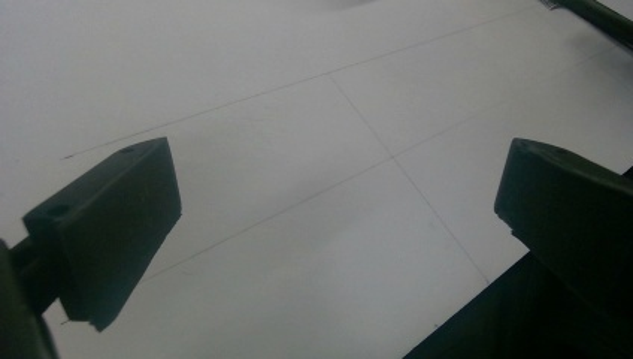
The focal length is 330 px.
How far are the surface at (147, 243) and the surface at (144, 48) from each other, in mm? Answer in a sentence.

From the surface at (147, 243) to the surface at (144, 48) it is 232 millimetres.

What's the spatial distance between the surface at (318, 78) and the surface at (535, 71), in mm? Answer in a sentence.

The surface at (318, 78) and the surface at (535, 71) are 237 millimetres apart.

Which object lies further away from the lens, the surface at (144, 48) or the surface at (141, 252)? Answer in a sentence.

Comparing how far the surface at (144, 48) and the surface at (141, 252) are from the camera, the farther is the surface at (144, 48).

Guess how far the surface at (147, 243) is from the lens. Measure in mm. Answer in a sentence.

The estimated depth of the surface at (147, 243) from the camera is 73 millimetres.

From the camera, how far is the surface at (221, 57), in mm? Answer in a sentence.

The distance between the lens and the surface at (221, 57) is 260 millimetres.

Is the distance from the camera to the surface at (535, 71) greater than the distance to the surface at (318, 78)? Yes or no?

Yes

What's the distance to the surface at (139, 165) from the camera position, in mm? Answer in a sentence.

From the viewpoint of this photo, the surface at (139, 165) is 70 millimetres away.

